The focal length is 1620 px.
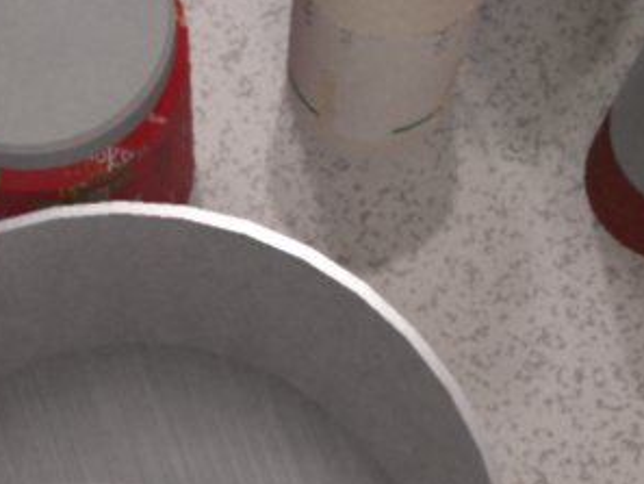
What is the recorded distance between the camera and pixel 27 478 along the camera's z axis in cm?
51.4

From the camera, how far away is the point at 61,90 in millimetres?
444

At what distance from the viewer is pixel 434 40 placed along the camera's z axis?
48.7 centimetres

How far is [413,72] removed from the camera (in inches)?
19.83

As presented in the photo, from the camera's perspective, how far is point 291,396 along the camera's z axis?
529mm

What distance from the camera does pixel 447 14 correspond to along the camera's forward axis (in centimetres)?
47.5

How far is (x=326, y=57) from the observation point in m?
0.505
